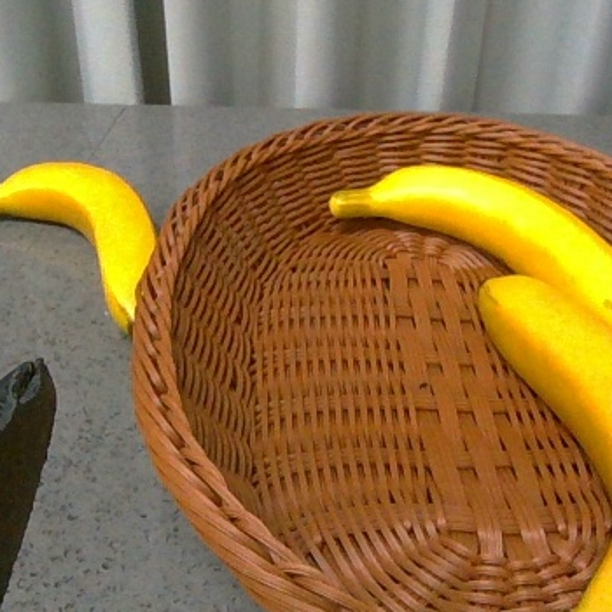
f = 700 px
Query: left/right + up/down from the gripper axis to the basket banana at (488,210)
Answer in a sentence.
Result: The in-plane displacement from the gripper axis to the basket banana at (488,210) amounts to 114 mm right and 113 mm down.
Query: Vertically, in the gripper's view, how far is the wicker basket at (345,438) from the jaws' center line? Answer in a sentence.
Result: The up/down move of the end effector in its own frame that lines it up with the wicker basket is 145 mm down.
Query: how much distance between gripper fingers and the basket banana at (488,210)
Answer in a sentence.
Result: Measured from the fingertips, the basket banana at (488,210) is 295 mm away.
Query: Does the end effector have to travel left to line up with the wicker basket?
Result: No
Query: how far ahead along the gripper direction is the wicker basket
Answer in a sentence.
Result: For the fingertips to be even with the wicker basket, the arm must advance 121 mm.
